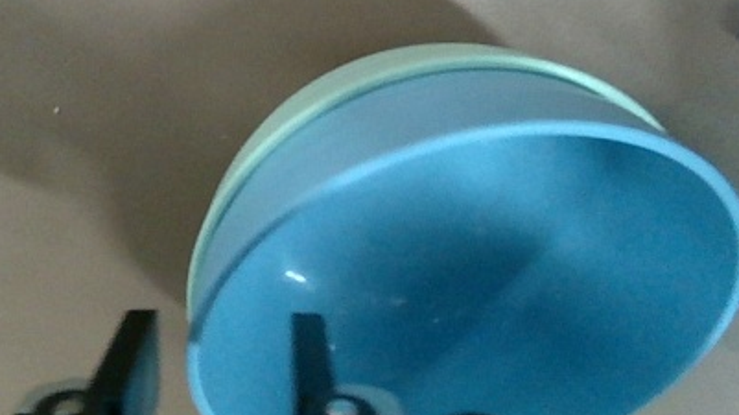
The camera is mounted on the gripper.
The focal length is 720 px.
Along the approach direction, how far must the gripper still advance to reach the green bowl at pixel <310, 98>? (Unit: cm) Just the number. 1.7
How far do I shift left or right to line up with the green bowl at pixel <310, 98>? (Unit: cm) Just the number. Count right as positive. 2.1
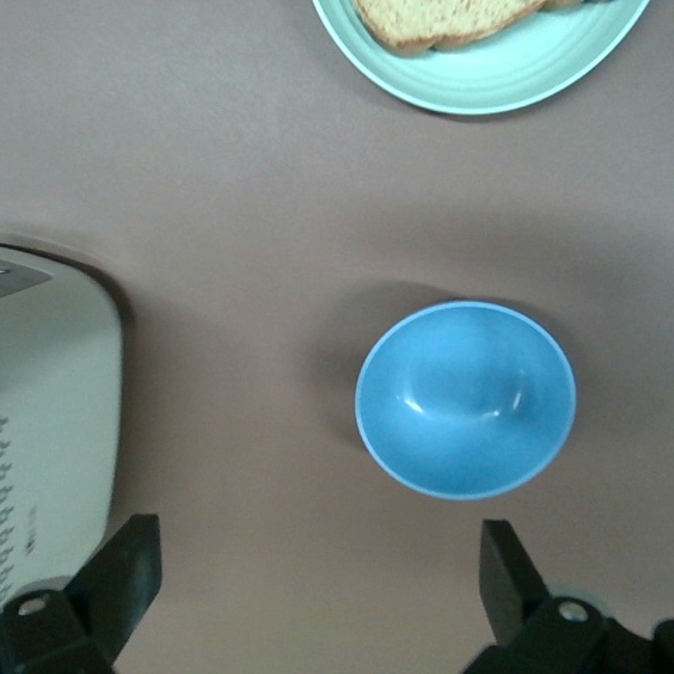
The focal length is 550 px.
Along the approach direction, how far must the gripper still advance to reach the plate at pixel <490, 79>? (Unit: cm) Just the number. 17.4
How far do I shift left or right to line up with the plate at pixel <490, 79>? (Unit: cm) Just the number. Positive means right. 9.0
